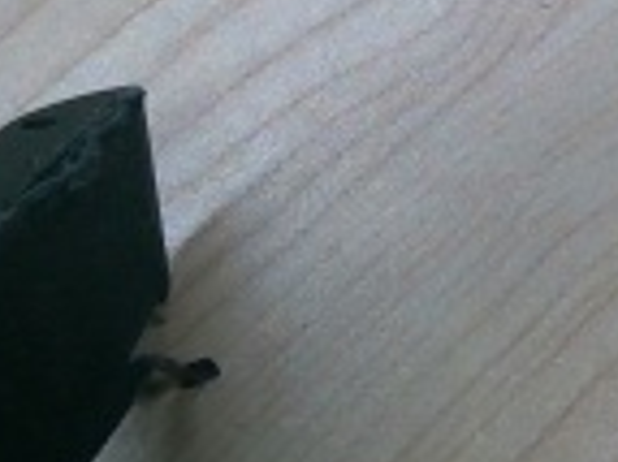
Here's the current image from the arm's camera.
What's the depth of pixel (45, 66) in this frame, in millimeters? 116 millimeters
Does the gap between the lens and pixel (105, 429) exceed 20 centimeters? nope
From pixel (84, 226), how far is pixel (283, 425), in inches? 1.2 inches
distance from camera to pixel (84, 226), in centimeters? 8.1 centimeters
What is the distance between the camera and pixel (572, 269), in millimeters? 97 millimeters
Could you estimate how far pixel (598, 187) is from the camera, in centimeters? 9.9 centimeters
